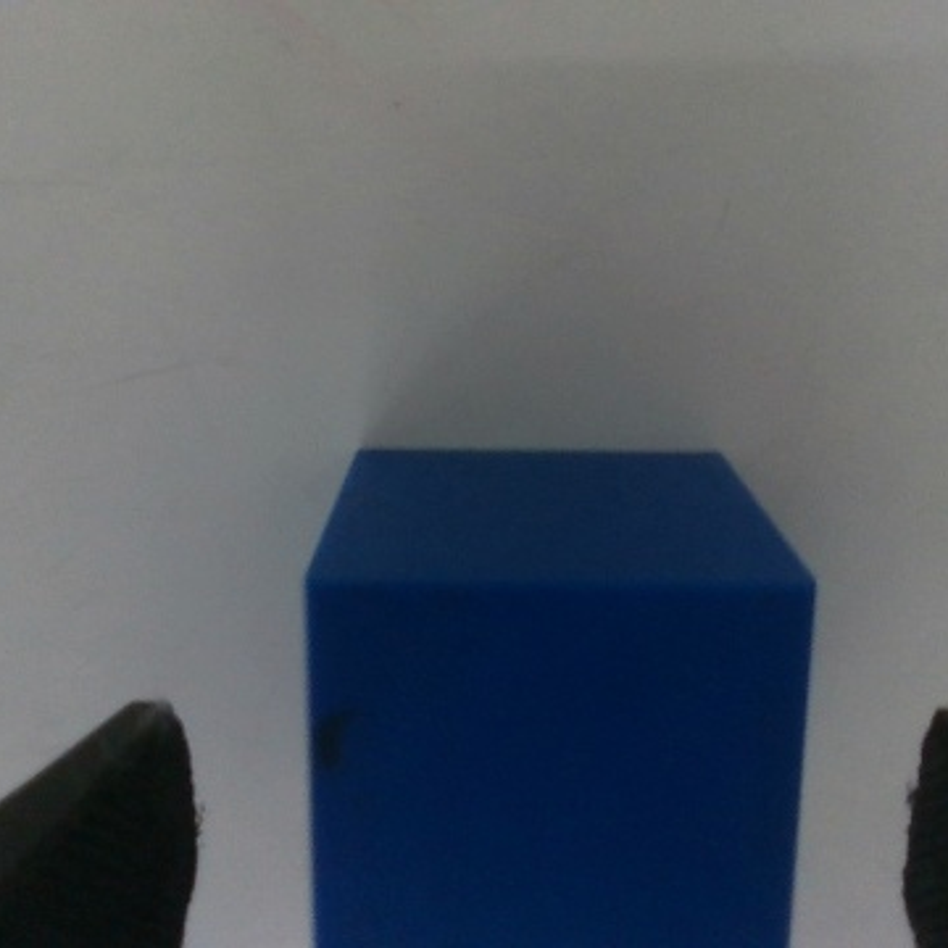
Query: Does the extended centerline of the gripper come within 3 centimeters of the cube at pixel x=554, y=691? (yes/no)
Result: yes
